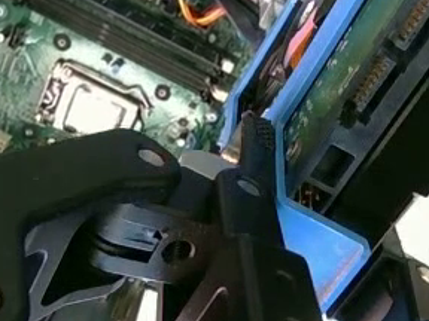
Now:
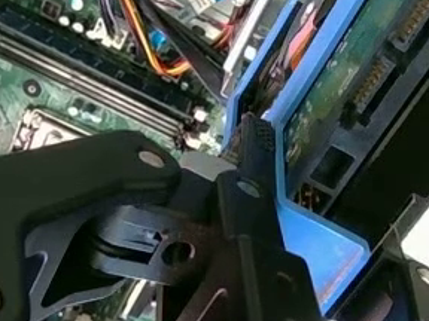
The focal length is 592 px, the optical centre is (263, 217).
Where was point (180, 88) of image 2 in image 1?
[208, 41]
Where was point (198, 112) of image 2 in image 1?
[226, 63]
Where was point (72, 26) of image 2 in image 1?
out of view
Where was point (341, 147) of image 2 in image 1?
moved
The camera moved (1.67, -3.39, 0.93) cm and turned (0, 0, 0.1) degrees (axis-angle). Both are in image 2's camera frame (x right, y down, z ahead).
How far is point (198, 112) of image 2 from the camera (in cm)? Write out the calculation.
In image 1: (226, 63)
Lens distortion: small
Without the rotation = (226, 63) rotated by (0, 0, -0.1) degrees = (226, 63)
Parallax in y = 63 − 112 = -49 px
Pixels from centre = 63 − 217 = -154 px
Depth = (focal length × move down − pixels from centre × move ahead) ÷ parallax = (592 × (-3.39) − (-154) × 0.93) ÷ (-49) = (-2006.88 − (-143.22)) ÷ (-49) = -1863.66 ÷ (-49) = 38.0 cm
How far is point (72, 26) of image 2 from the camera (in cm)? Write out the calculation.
In image 1: out of view, so can't triangulate
Depth ≈ 36.5 cm
